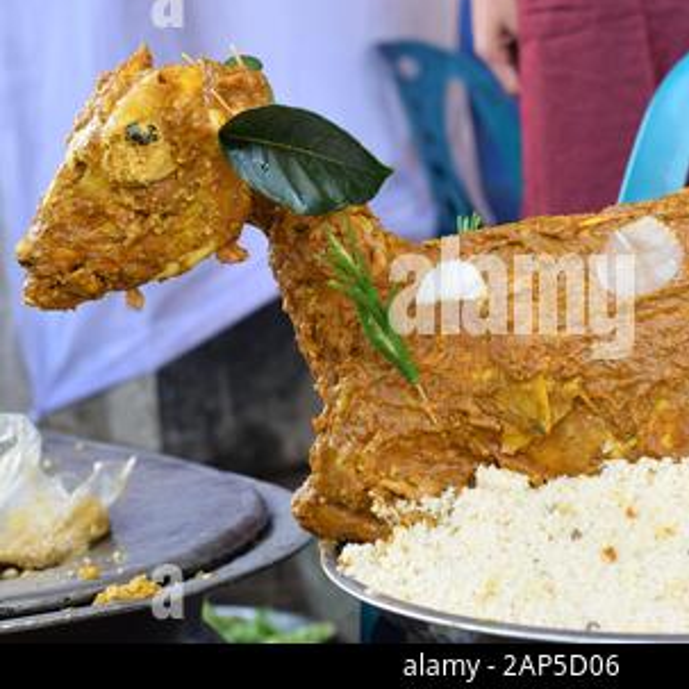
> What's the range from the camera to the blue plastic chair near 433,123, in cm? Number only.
286.2
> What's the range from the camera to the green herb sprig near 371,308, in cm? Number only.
149.5
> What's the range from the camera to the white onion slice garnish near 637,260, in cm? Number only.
150.5
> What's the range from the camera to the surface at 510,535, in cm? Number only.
144.5
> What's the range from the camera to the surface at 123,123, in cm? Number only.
146.9
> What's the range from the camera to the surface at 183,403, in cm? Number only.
305.4
